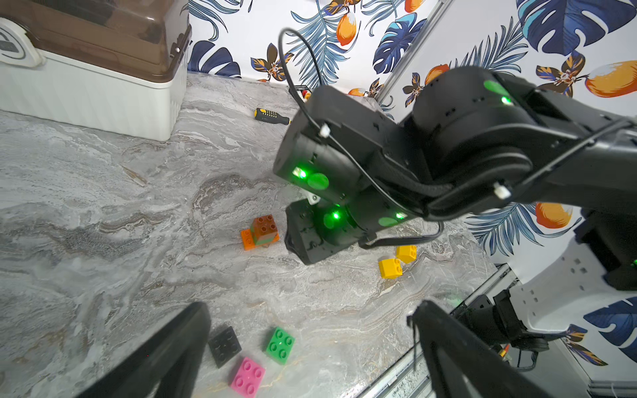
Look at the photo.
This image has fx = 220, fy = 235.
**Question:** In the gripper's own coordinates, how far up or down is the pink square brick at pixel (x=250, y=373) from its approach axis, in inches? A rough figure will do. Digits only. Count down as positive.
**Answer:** 9

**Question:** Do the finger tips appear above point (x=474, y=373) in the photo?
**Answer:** yes

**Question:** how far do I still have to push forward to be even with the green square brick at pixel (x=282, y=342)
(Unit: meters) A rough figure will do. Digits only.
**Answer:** 0.13

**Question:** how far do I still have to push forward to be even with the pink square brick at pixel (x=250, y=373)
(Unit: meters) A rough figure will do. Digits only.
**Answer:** 0.09

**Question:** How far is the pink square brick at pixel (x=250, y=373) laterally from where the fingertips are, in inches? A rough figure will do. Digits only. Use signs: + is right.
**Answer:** -3

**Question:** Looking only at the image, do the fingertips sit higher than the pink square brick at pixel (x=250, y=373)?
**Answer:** yes

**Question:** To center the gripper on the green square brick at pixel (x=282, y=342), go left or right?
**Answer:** left

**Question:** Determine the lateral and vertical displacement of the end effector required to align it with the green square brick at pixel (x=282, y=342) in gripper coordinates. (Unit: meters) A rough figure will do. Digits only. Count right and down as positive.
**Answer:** -0.04, 0.24

